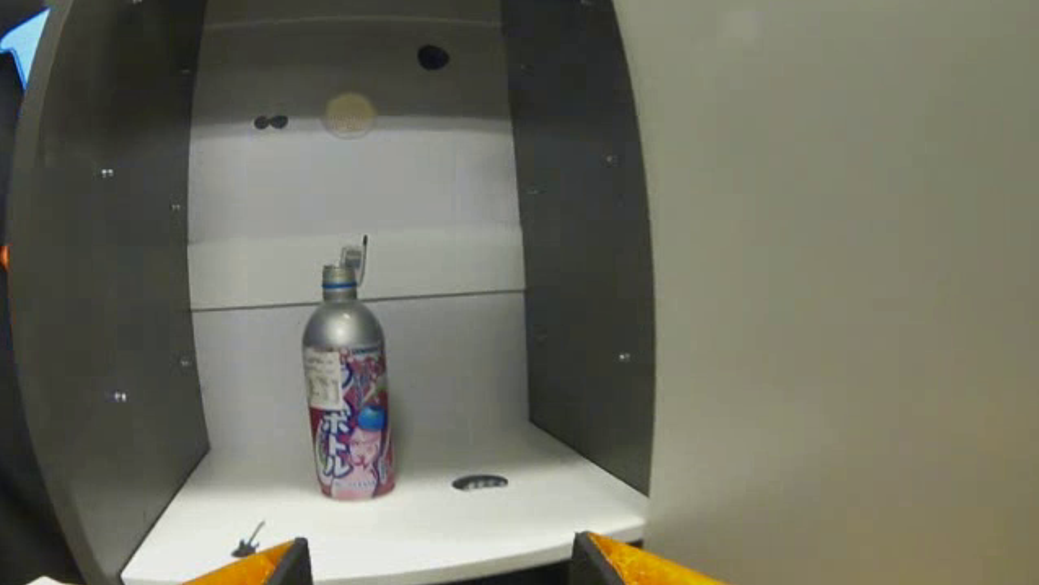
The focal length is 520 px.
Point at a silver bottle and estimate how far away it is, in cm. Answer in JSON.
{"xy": [349, 391], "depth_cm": 36.4}
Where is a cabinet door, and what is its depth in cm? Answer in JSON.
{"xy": [876, 245], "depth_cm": 14.0}
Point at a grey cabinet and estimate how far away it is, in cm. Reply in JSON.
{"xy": [108, 261], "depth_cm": 29.1}
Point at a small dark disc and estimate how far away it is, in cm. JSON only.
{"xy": [479, 481], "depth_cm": 39.0}
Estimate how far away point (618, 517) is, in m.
0.300
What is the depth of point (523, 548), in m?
0.275
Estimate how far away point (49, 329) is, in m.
0.213
